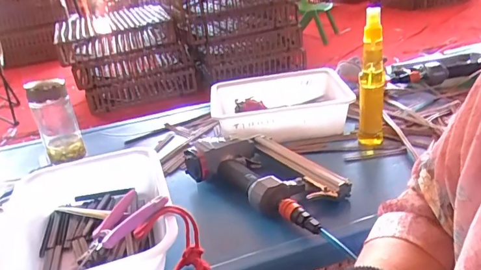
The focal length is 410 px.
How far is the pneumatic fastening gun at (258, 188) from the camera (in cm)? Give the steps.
Opposite edges: (184, 158), (321, 225)
Physical size ≈ 23.6 cm
Apparent size = √((321 - 184)² + (225 - 158)²) = 153 px
Depth = focal length · physical size / apparent size = 410 · 23.6 / 153 = 63.2 cm
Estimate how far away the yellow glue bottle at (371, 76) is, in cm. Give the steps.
Opposite edges: (373, 6), (370, 145)
Physical size ≈ 24.5 cm
Apparent size = √((373 - 370)² + (145 - 6)²) = 139 px
Depth = focal length · physical size / apparent size = 410 · 24.5 / 139 = 72.3 cm
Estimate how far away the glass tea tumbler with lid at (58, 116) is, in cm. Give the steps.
Opposite edges: (42, 79), (68, 162)
Physical size ≈ 16.3 cm
Apparent size = √((68 - 42)² + (162 - 79)²) = 87 px
Depth = focal length · physical size / apparent size = 410 · 16.3 / 87 = 76.8 cm
